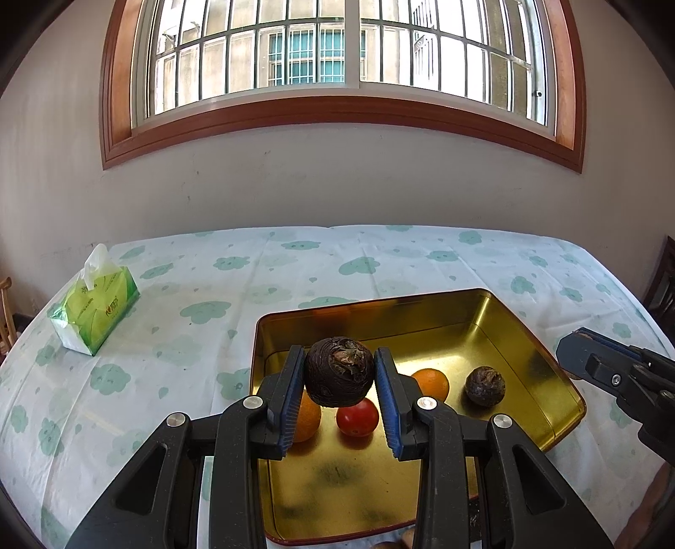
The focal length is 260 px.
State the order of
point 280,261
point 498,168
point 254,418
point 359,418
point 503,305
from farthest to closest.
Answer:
point 498,168, point 280,261, point 503,305, point 359,418, point 254,418

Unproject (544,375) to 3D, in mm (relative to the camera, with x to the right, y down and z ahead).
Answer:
(183, 79, 166)

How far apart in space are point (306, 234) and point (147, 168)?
529mm

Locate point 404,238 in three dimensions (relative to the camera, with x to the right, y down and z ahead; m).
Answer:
(0.127, -0.091, 0.481)

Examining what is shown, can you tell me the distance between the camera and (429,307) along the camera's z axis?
247 mm

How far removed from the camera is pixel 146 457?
0.149 ft

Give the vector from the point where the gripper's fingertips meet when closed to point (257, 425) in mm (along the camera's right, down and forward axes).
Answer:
(-26, 10, -58)

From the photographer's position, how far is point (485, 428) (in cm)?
6.7

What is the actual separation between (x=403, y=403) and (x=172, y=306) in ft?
1.09

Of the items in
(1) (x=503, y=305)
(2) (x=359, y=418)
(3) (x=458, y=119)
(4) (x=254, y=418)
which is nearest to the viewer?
(4) (x=254, y=418)

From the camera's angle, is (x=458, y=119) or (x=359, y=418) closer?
(x=359, y=418)

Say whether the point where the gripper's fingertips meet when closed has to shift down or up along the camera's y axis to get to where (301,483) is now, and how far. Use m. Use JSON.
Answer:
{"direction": "down", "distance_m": 0.099}

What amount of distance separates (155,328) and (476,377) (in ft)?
1.16

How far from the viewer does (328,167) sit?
568 mm

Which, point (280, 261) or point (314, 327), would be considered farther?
point (280, 261)

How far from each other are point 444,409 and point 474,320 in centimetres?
22.9

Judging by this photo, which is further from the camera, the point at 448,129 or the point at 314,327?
the point at 448,129

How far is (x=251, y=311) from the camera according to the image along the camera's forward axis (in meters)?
0.30

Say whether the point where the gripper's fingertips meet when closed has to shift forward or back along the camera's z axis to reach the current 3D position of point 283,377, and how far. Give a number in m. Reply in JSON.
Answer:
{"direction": "back", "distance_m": 0.035}

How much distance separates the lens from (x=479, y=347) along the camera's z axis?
0.800ft

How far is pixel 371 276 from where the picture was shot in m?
0.36

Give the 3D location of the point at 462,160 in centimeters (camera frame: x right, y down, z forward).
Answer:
(31.5, -31.9, 55.2)

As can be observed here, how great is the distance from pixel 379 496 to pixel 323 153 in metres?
0.62

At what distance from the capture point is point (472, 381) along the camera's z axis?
0.19 metres

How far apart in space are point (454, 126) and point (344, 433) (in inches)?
25.90

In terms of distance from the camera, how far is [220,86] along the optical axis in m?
0.60

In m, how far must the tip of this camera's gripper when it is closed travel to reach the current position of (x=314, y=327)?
0.10
